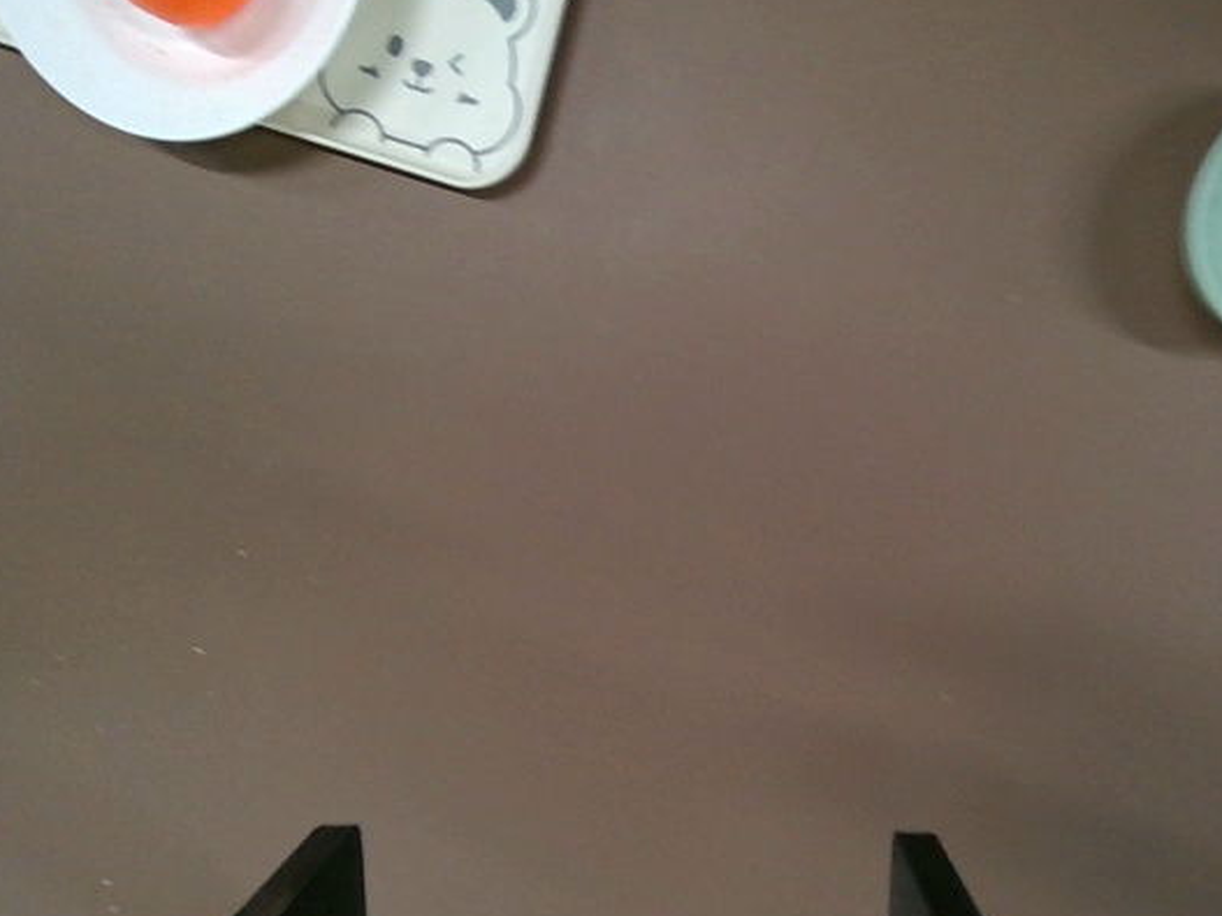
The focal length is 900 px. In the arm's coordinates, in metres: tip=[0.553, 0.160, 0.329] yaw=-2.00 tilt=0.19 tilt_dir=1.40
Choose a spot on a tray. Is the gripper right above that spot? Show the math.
Tray: at (427, 89)
Going straight down, the gripper lands at: (780, 536)
Gap right in the image ~ -0.186 m
Gap up in the image ~ 0.241 m
Image right, in the arm's axes = (cos(yaw), sin(yaw)) = (cos(-2.00), sin(-2.00)) = (-0.416, -0.909)
Image up, in the arm's axes = (-sin(yaw), cos(yaw)) = (0.909, -0.416)
Move = gap right * image right + gap up * image up = -0.186 * (-0.416, -0.909) + 0.241 * (0.909, -0.416) = (0.296, 0.069) m
Goal = tip + move = (0.553, 0.160) + (0.296, 0.069) = (0.849, 0.229) m
Length of the move = sqrt(0.296**2 + 0.069**2) = 0.304 m
Lined up (within 0.02 m)? 0.304 >= 0.02, so no
